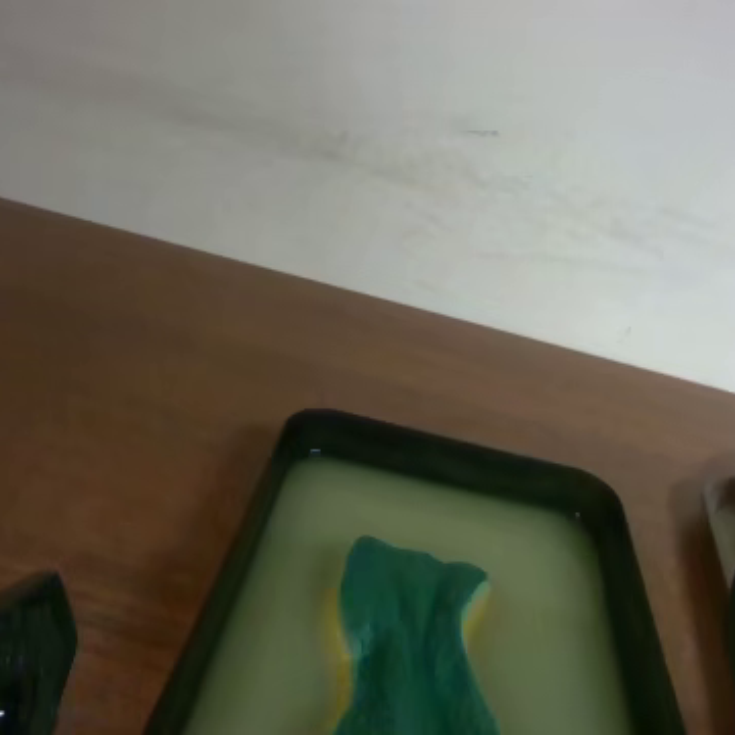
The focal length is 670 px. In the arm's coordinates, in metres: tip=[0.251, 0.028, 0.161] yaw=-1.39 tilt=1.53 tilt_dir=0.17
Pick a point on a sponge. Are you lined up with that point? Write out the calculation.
Sponge: pixel (407, 625)
Where the gripper would land if lowered vertically: below the picture
Error right in the picture ~ 0.035 m
Error up in the picture ~ 0.121 m
Picture right, in the arm's axes = (cos(yaw), sin(yaw)) = (cos(-1.39), sin(-1.39)) = (0.180, -0.984)
Picture up, in the arm's axes = (-sin(yaw), cos(yaw)) = (0.984, 0.180)
Move = error right * picture right + error up * picture up = 0.035 * (0.180, -0.984) + 0.121 * (0.984, 0.180) = (0.125, -0.013) m
Target = tip + move = (0.251, 0.028) + (0.125, -0.013) = (0.376, 0.015) m
Length of the move = sqrt(0.125**2 + (-0.013)**2) = 0.126 m
Lined up (within 0.02 m)? 0.126 >= 0.02, so no
